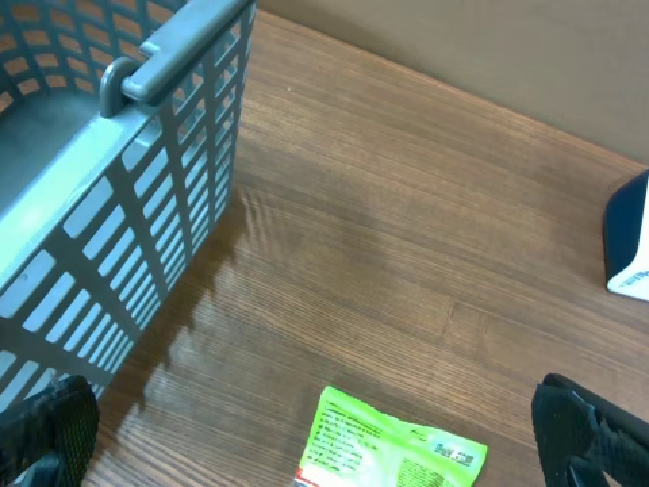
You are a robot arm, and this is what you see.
Operator: tool tip to the pale green printed packet, in tool frame
Robot: The move is 0.041 m to the right, 0.224 m down and 0.166 m forward.
